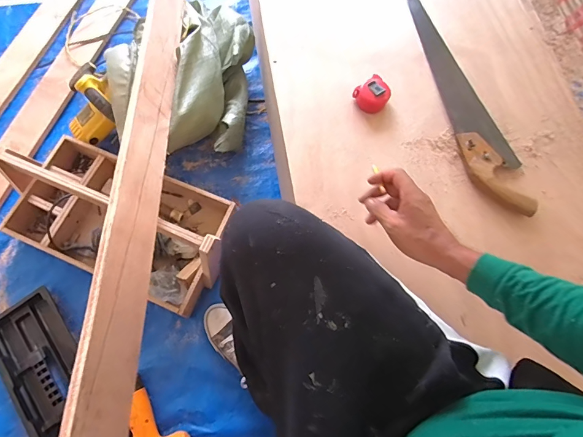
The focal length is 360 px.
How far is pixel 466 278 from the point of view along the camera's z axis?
0.50 meters

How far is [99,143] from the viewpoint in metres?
0.87

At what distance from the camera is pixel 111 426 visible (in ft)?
1.54

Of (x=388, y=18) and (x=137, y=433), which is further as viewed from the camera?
(x=388, y=18)

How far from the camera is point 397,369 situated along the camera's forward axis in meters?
0.42

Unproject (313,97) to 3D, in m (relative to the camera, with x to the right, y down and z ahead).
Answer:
(0.044, -0.259, 0.775)

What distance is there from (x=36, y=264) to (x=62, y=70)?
0.54 m

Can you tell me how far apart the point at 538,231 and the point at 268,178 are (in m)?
0.56

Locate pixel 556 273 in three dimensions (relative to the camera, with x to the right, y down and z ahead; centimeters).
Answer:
(45.3, 9.3, 68.8)

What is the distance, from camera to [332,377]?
388mm

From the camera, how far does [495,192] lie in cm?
69.5

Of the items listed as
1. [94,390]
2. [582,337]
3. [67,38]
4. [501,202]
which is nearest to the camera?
[582,337]

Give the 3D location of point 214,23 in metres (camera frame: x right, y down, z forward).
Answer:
(-0.206, -0.516, 0.926)

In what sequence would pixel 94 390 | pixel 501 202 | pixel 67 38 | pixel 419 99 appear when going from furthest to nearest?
pixel 67 38
pixel 419 99
pixel 501 202
pixel 94 390

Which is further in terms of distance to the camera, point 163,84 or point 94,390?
point 163,84

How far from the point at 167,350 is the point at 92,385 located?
34.5 centimetres

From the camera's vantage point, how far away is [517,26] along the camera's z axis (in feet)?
2.78

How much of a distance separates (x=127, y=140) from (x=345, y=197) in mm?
407

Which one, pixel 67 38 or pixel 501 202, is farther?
pixel 67 38

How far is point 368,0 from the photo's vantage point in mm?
874

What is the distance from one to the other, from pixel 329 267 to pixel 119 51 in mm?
698

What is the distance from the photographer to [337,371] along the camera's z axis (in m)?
0.39

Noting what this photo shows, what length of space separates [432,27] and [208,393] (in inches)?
37.10
